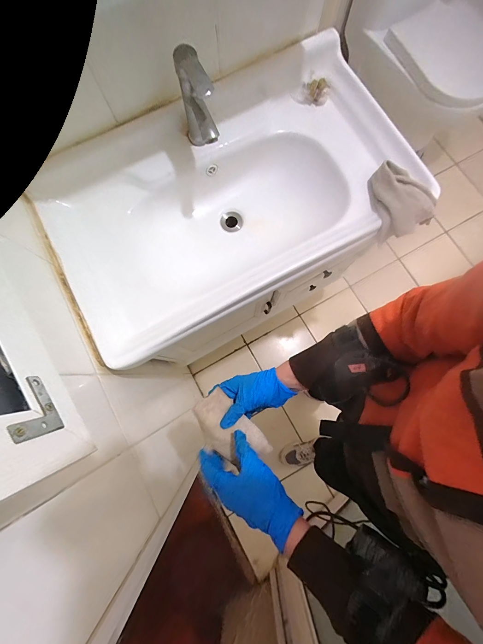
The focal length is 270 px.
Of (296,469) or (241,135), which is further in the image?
(296,469)

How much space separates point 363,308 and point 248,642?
1457 millimetres

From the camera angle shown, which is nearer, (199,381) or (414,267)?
(199,381)

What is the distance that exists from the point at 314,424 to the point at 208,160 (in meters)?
1.122

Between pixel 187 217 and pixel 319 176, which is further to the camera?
pixel 187 217

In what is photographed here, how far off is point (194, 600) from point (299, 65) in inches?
83.64

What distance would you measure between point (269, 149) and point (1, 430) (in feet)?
2.407

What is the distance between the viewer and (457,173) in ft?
5.258

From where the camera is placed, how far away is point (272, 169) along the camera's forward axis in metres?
0.689

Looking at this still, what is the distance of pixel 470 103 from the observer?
1086 mm

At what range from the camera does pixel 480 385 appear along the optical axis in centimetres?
20.9

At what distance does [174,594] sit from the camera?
1.341 metres

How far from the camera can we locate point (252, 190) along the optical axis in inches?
28.66

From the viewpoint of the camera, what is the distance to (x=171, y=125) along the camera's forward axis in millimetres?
620

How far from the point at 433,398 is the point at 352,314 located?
49.88 inches

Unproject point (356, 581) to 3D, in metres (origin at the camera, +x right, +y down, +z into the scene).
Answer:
(0.125, 0.280, 0.291)

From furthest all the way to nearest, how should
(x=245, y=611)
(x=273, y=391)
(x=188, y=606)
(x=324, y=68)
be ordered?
(x=188, y=606)
(x=245, y=611)
(x=324, y=68)
(x=273, y=391)

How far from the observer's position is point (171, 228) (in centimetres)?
73.4

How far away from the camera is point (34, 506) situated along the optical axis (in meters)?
0.262

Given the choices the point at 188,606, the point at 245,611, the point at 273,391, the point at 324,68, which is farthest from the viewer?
the point at 188,606

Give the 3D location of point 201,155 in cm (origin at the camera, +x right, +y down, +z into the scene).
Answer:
(-9.7, -40.0, 64.8)

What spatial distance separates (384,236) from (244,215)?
0.370m

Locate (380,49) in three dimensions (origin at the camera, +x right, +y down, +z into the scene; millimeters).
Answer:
(544, -1063, 1051)
